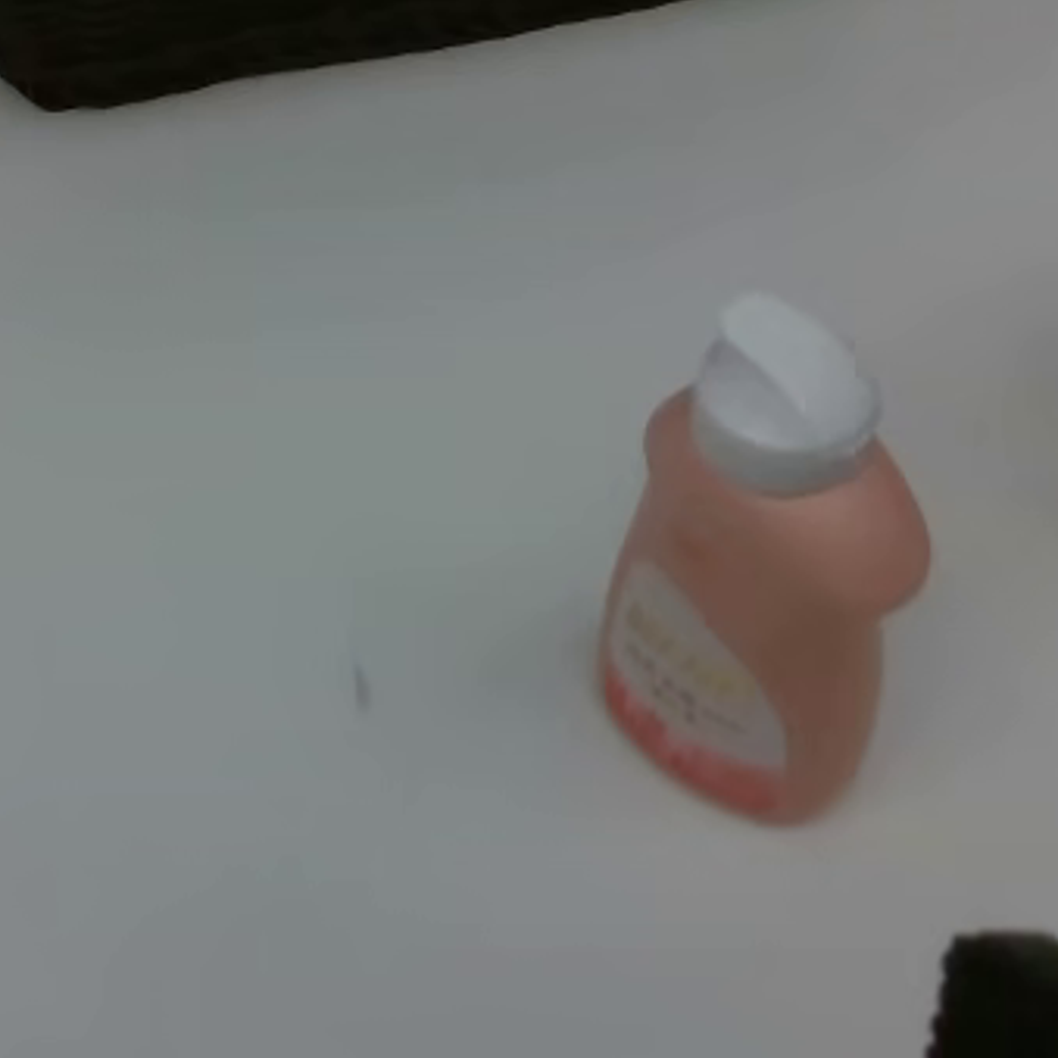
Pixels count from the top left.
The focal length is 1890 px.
> To grasp the bottle, what opening width is needed? No need to be exact. Spell it out.
Forty-nine millimetres.
